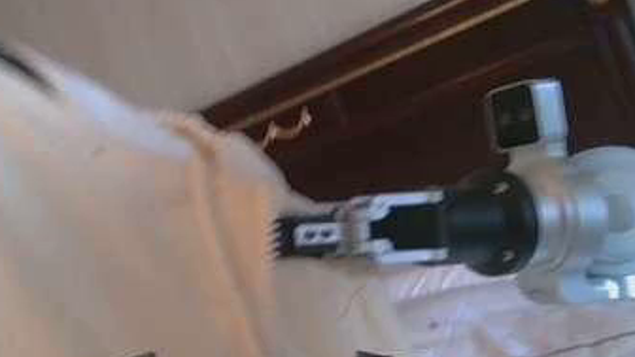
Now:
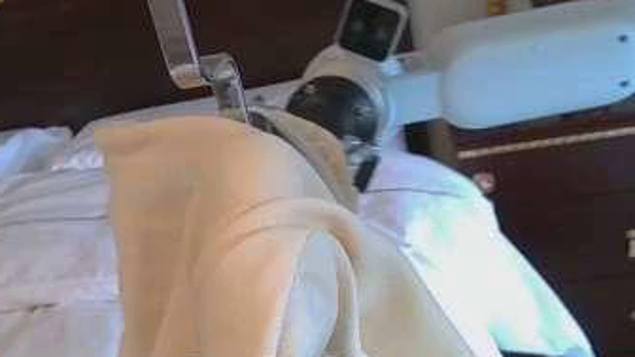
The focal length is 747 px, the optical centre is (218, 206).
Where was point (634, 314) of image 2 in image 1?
out of view
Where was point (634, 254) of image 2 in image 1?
out of view
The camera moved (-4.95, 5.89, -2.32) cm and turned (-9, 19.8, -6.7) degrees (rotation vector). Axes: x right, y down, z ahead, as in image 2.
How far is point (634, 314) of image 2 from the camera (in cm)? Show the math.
In image 1: out of view, so can't triangulate
Depth ~ 145.6 cm
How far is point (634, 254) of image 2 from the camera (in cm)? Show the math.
In image 1: out of view, so can't triangulate
Depth ~ 142.0 cm
